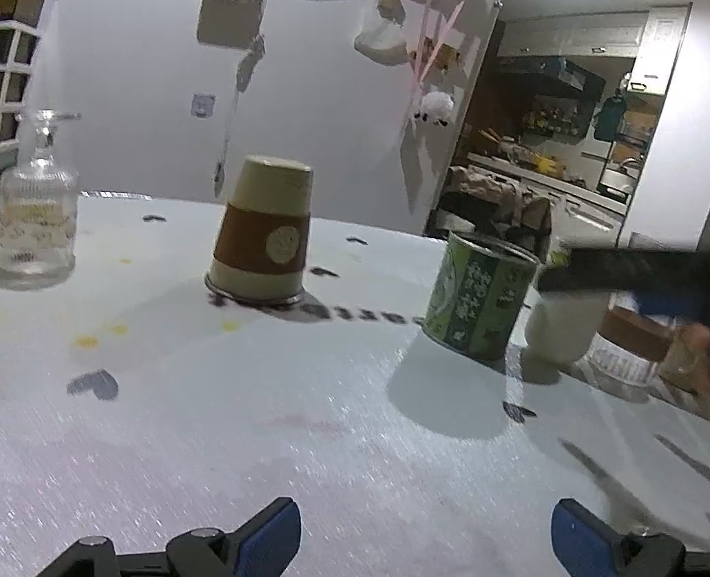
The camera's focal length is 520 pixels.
**Question:** distance camera point (504, 27)
[metres] Answer in JSON.
**Answer:** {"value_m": 3.25}

**Question:** Tell me the distance from the viewpoint to point (291, 66). [metres] Answer in JSON.
**Answer:** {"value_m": 1.17}

**Question:** Point (611, 88) is further than point (159, 129) by how much? [metres] Answer in JSON.
**Answer:** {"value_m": 1.58}

**Question:** Does point (589, 8) sit beyond the 4.6 metres mark from the camera? Answer in JSON.
**Answer:** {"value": false}

**Question:** What's the camera depth reading for point (348, 487)? [metres] Answer in JSON.
**Answer:** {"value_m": 0.21}

